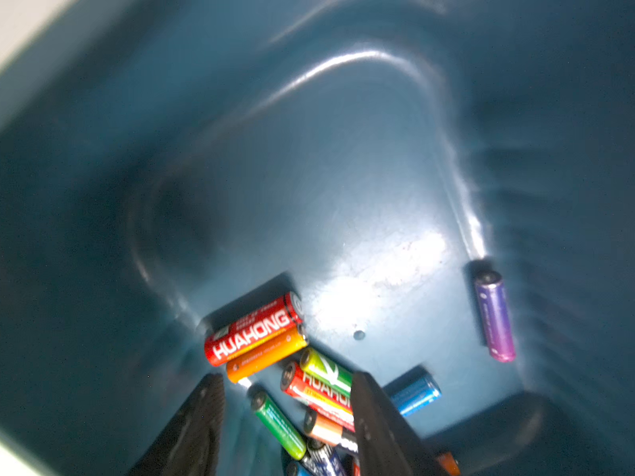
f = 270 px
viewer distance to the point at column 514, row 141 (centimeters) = 9.0
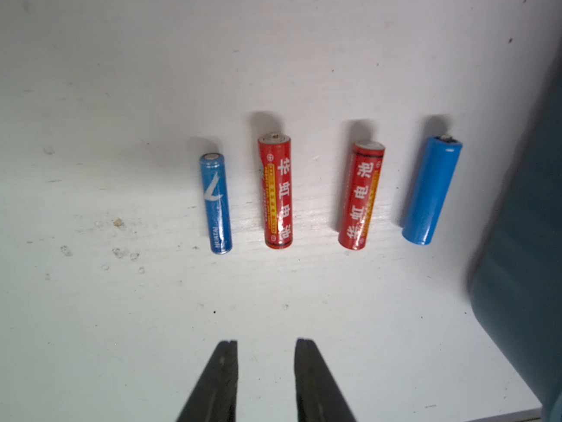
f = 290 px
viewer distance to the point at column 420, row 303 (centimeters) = 18.7
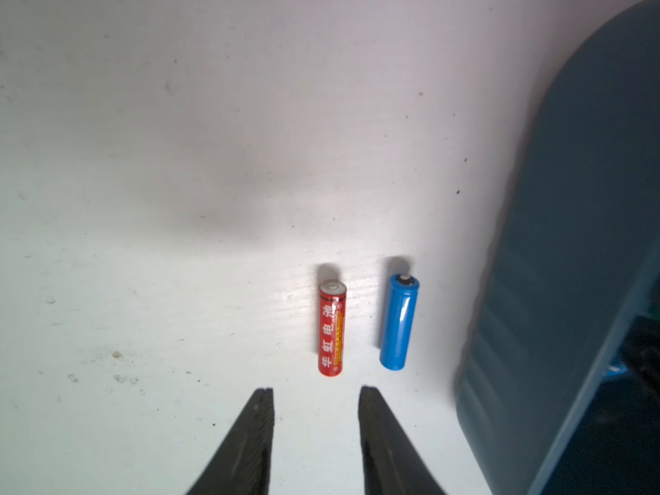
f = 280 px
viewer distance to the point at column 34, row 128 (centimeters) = 9.5
